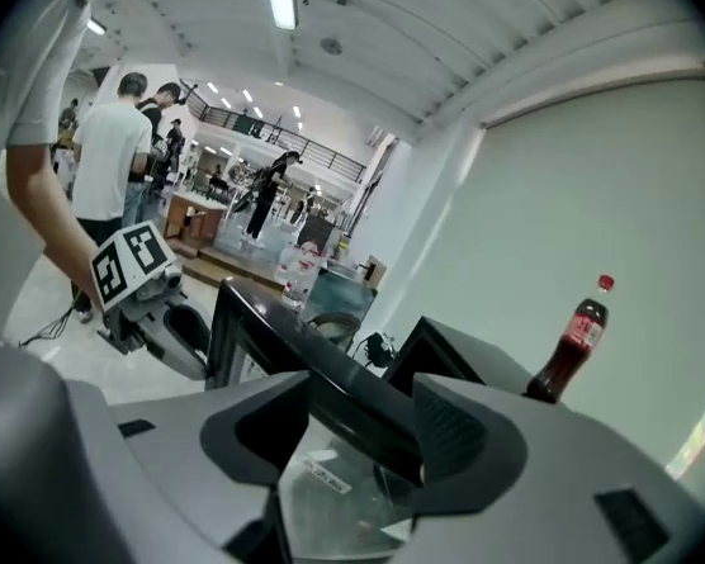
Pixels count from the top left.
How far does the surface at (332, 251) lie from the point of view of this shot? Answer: 324.0 cm
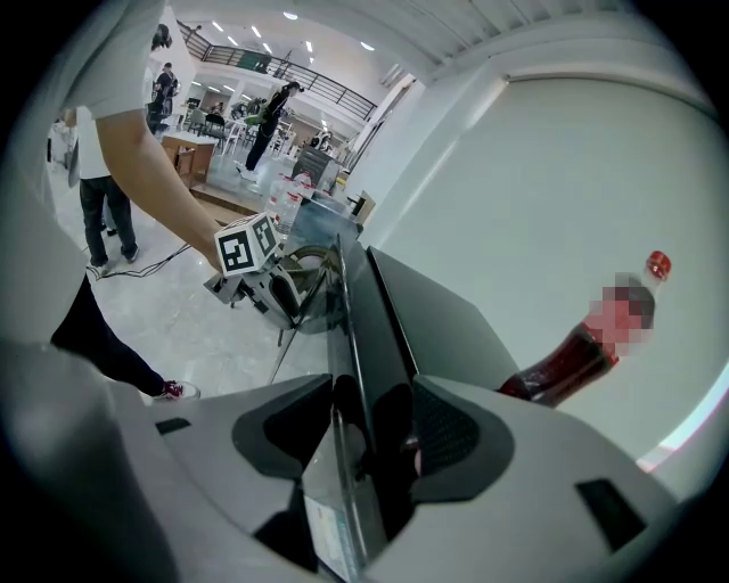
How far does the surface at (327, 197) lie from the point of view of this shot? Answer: 148.6 cm
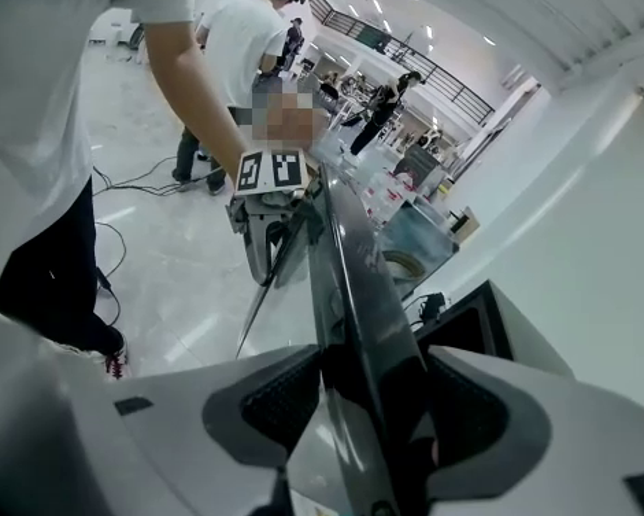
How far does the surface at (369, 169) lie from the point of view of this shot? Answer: 319.0 cm
